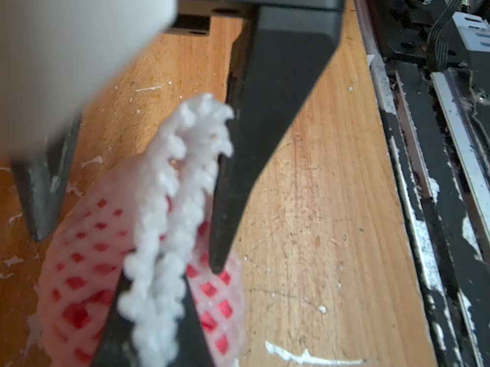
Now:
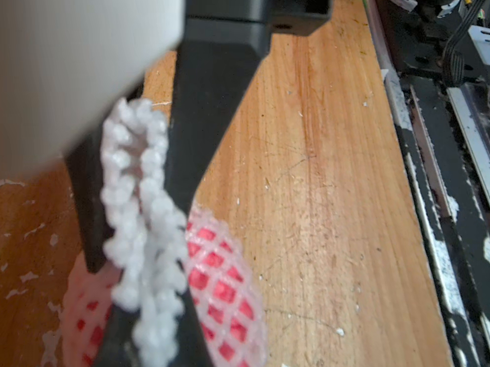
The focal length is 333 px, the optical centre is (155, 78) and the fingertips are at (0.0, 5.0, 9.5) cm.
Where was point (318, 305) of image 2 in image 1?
[301, 284]
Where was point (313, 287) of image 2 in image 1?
[297, 267]
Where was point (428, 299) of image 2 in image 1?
[408, 276]
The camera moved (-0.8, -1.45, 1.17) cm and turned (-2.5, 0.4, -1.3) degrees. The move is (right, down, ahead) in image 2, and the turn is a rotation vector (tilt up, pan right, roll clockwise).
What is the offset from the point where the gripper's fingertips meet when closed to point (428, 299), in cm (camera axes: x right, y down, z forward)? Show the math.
Match in image 1: (408, 276)
Lens distortion: small
Without the rotation = (408, 276) rotated by (2.5, -0.4, 1.3) degrees = (394, 261)
Parallax in y = 261 − 299 = -38 px
Pixels from centre = 261 − 78 = 183 px
Depth = (focal length × move down − pixels from centre × move ahead) ÷ parallax = (333 × (-1.45) − 183 × 1.17) ÷ (-38) = (-482.85 − 214.11) ÷ (-38) = -696.96 ÷ (-38) = 18.3 cm
Right of the camera ≈ 15.0 cm
Down from the camera ≈ 11.4 cm
Offset = (right, down, depth) − fingertips = (15.0, 11.4, 18.3) − (0.0, 5.0, 9.5) = (15.0, 6.4, 8.8) cm
Between the fingers? no
